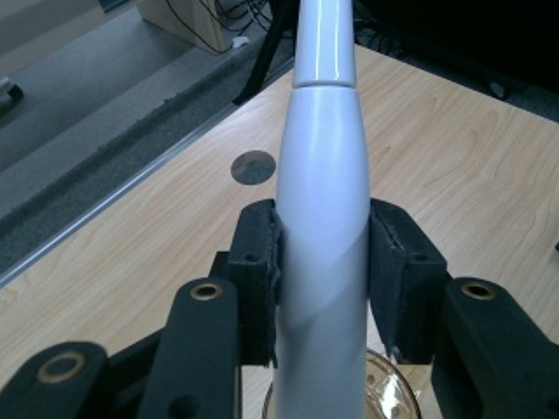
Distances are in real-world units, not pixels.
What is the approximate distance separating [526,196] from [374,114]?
0.584 ft

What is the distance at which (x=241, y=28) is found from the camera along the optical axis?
1628 millimetres

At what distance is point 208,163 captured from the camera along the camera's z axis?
1.387ft

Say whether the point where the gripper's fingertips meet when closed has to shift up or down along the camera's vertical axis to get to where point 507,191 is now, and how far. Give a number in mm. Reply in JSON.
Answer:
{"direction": "up", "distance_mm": 25}

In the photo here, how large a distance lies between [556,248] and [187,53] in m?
1.56

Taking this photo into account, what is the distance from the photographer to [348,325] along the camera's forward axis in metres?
0.09

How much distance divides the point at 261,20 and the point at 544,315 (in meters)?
1.67

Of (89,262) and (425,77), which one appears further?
(425,77)

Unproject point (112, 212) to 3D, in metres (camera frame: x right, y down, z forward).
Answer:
(-0.175, 0.003, 0.398)

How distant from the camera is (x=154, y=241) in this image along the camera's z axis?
1.218 feet

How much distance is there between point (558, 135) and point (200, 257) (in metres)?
0.39

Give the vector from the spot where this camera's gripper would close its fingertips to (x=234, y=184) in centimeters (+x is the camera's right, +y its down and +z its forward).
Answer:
(-5.7, -3.4, 28.9)

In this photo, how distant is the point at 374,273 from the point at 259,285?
0.109 ft

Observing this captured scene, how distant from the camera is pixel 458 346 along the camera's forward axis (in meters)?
0.07

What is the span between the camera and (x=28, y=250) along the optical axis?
1.12 m

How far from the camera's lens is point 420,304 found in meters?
0.08

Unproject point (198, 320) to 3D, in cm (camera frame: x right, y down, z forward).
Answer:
(-1.4, 1.9, 6.4)

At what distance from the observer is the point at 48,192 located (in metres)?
1.23

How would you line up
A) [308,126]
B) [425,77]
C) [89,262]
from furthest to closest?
1. [425,77]
2. [89,262]
3. [308,126]

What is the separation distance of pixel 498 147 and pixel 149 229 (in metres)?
0.37

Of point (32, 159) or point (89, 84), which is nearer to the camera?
point (32, 159)

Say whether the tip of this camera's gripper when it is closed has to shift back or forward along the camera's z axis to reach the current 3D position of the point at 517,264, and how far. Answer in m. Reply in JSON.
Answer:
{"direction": "forward", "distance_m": 0.204}

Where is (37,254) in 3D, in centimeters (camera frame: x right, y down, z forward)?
(-69.7, 12.8, 108.8)

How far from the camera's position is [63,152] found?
1312mm

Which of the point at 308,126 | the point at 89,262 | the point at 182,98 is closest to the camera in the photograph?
the point at 308,126

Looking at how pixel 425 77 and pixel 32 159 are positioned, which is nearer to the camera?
pixel 425 77

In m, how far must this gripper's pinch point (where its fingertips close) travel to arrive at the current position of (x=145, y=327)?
0.26
